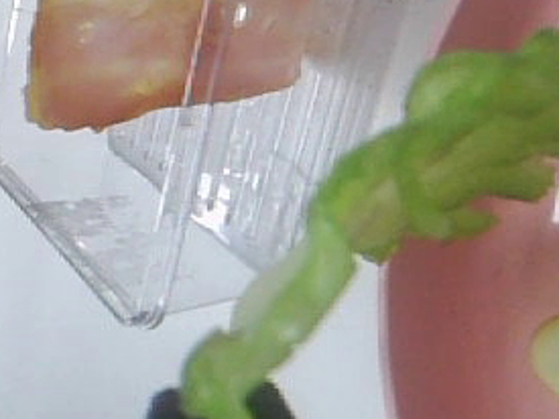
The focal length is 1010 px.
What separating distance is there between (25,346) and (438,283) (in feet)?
0.921

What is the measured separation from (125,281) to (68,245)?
0.091ft

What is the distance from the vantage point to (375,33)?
0.264m

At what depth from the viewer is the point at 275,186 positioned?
29.4cm

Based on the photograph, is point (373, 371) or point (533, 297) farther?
point (373, 371)

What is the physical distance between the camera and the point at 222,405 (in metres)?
0.108

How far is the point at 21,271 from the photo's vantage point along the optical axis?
44.7cm

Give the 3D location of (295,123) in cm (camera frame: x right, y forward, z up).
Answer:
(0.5, 28.8, 2.4)

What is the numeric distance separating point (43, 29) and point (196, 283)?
10.6 centimetres

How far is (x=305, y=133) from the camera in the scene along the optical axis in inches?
11.20

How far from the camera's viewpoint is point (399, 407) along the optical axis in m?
0.204

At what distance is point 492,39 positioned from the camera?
0.199m

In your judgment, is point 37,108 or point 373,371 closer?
point 37,108

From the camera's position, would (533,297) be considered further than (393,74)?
No

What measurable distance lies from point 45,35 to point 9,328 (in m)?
0.282

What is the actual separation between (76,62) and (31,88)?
12mm

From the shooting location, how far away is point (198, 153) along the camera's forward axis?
0.817 ft

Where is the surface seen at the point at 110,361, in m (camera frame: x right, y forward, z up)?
(-0.064, 0.380, -0.057)

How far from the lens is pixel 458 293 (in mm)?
208

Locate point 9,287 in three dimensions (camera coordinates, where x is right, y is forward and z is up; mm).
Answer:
(-124, 460, -36)

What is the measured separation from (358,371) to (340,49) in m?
0.085
